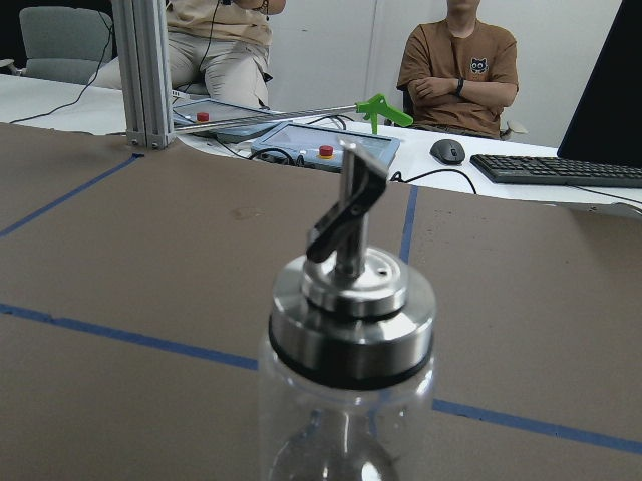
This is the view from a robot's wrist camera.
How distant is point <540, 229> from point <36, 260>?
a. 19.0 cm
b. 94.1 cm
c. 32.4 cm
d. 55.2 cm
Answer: d.
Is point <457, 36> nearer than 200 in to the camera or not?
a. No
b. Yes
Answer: b.
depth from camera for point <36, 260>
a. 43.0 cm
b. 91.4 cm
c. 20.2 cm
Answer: a.
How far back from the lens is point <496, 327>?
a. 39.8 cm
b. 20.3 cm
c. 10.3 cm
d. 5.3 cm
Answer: a.
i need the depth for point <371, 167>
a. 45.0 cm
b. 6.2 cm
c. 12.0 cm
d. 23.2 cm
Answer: c.
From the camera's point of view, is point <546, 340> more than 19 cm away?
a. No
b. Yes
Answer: b.
